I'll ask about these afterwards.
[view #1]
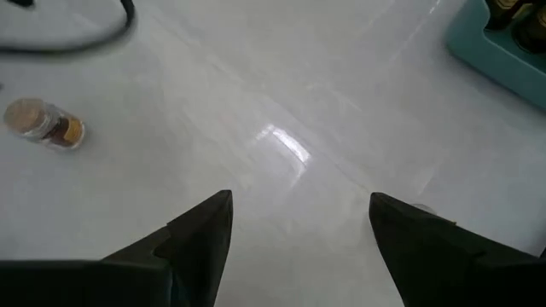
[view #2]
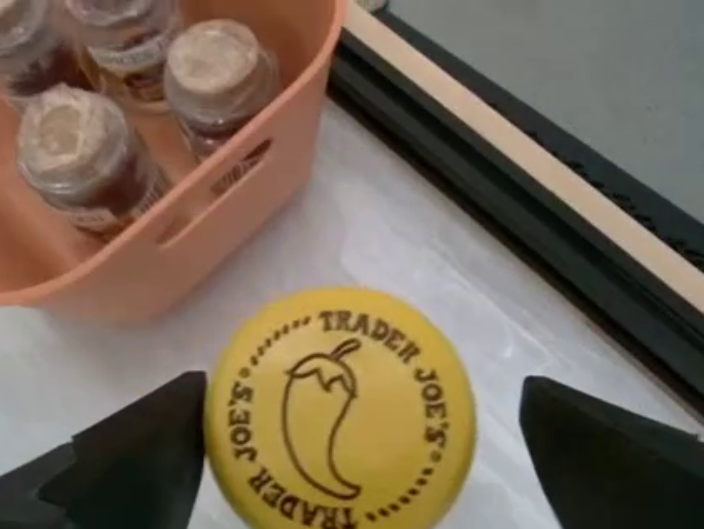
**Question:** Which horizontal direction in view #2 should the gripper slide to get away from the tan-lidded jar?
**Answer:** right

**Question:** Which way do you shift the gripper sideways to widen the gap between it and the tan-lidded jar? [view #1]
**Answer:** right

